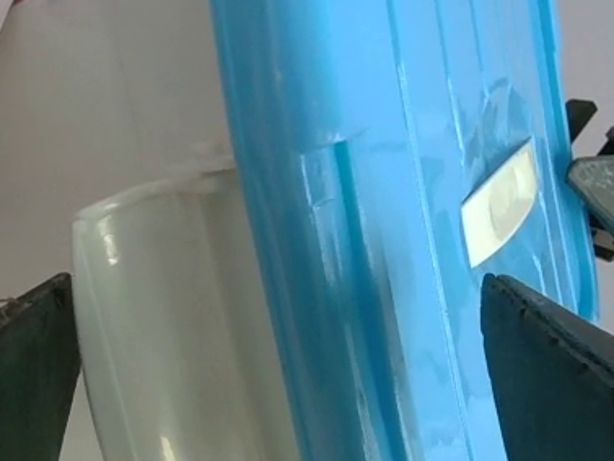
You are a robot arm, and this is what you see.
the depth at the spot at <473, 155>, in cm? 21.7
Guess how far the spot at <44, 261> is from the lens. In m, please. 0.186
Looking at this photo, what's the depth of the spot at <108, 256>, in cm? 12.7
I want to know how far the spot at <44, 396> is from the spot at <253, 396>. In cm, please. 4.2
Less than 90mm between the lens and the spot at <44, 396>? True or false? false
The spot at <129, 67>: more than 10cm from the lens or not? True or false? true
